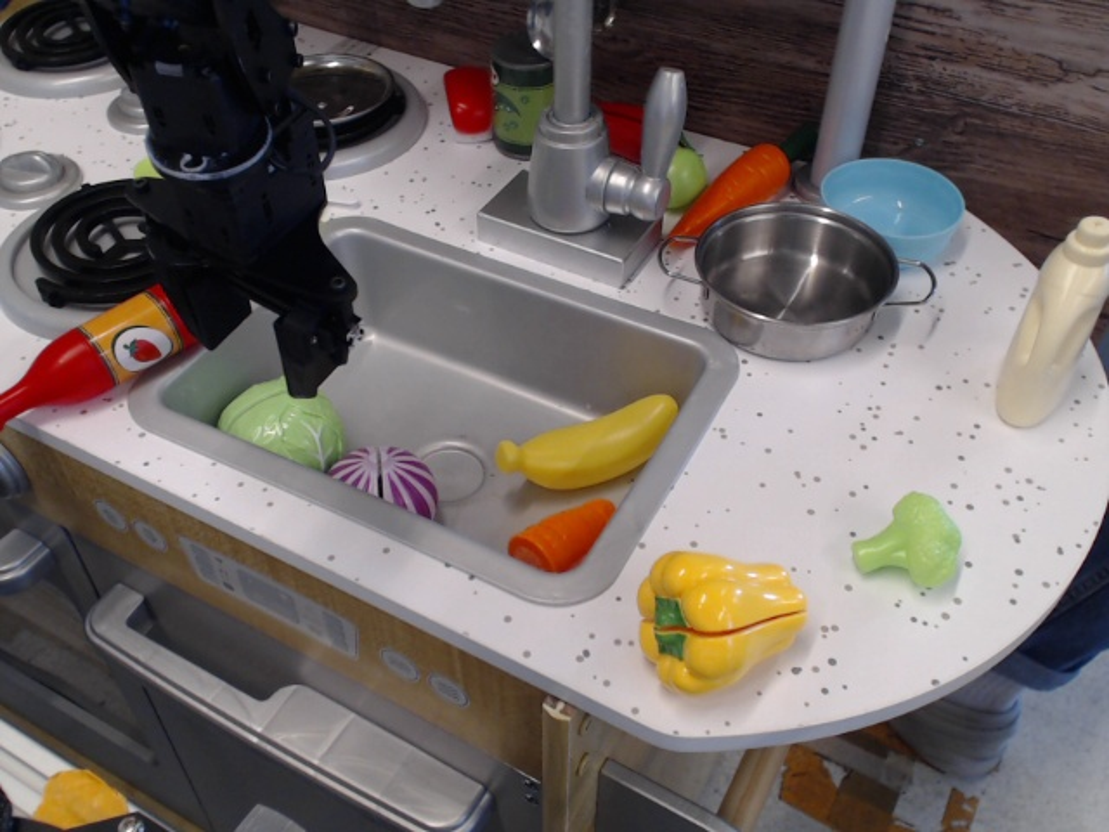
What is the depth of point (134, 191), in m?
0.389
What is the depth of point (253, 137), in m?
0.342
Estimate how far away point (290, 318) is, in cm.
37.6
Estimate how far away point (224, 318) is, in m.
0.433
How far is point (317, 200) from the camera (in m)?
0.386
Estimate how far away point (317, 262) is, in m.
0.372
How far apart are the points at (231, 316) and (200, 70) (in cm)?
14.6
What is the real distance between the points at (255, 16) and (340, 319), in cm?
10.7
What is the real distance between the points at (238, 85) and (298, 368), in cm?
11.0
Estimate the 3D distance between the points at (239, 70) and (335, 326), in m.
0.100
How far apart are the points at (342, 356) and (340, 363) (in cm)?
0.5
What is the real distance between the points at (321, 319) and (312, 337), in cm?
0.7
